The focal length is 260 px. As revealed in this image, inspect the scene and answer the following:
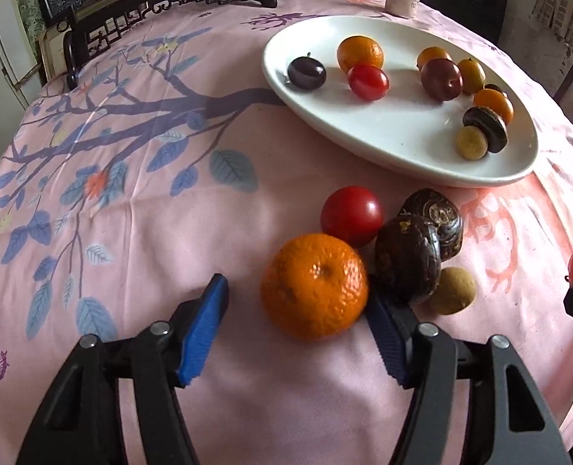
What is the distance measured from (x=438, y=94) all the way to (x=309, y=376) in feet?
0.741

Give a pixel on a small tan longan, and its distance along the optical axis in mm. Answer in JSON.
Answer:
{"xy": [452, 289], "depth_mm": 95}

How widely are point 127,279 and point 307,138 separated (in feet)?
0.467

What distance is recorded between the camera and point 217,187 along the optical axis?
0.152 metres

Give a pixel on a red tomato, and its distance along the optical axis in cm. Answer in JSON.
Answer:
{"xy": [352, 216], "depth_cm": 11.4}

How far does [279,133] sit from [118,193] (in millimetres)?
121

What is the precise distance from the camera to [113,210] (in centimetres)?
14.6

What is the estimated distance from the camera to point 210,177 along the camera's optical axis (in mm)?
156

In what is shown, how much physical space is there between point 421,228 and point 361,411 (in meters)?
0.085

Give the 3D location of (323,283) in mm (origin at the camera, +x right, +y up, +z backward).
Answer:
(13, -18, -90)

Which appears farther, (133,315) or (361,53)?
(361,53)

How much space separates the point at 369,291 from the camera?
0.101 meters

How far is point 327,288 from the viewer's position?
0.294 ft

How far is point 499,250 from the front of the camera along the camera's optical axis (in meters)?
0.129

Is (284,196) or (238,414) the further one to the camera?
(284,196)

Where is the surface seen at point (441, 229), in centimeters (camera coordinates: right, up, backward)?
(7.7, 0.0, -11.5)

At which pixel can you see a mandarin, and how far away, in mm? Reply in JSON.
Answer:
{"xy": [314, 286], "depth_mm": 89}

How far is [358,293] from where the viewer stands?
9.3 centimetres

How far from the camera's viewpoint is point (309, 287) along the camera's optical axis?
3.51 inches

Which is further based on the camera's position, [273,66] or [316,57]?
[316,57]

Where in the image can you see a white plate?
[378,139]
